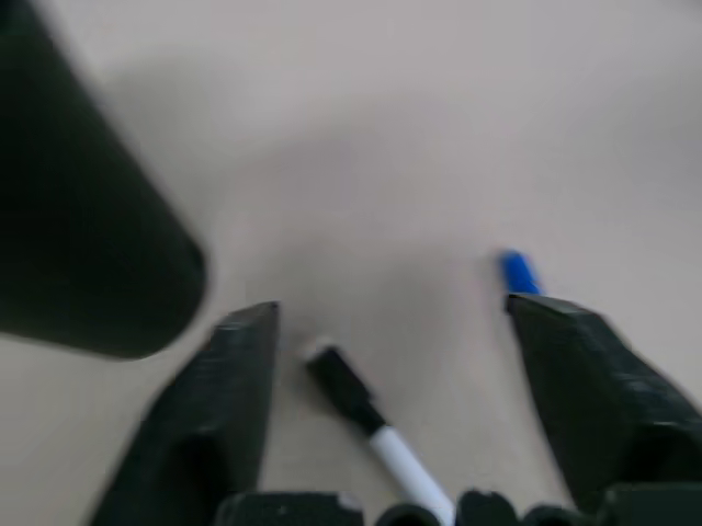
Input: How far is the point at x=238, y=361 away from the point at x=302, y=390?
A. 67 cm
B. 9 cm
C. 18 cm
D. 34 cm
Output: B
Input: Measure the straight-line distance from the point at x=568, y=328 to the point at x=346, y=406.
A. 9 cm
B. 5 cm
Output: A
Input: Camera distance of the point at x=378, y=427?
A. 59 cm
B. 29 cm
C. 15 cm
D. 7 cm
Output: C
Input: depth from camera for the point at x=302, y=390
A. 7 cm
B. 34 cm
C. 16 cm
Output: C
